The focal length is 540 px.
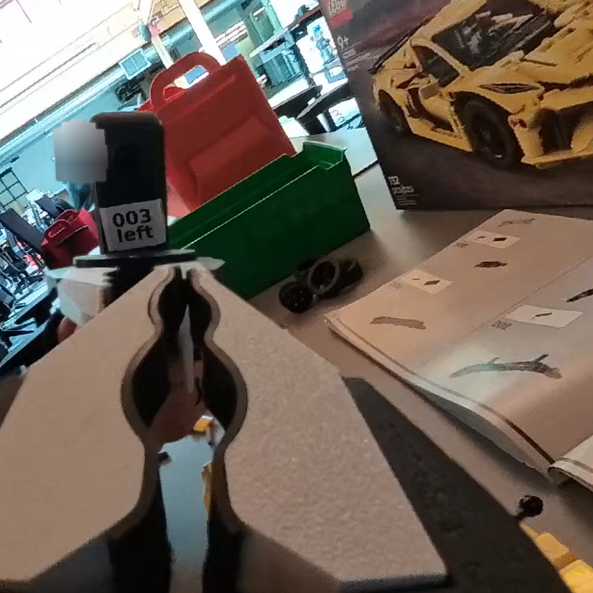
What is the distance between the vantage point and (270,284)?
684 millimetres

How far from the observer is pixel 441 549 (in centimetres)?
7.0

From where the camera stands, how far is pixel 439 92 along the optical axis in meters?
0.540

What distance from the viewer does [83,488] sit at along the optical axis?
69 mm

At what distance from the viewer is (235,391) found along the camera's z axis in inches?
3.68

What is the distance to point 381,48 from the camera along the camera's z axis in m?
0.570

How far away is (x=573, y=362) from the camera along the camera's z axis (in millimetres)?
313

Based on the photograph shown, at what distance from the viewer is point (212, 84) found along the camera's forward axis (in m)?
1.155
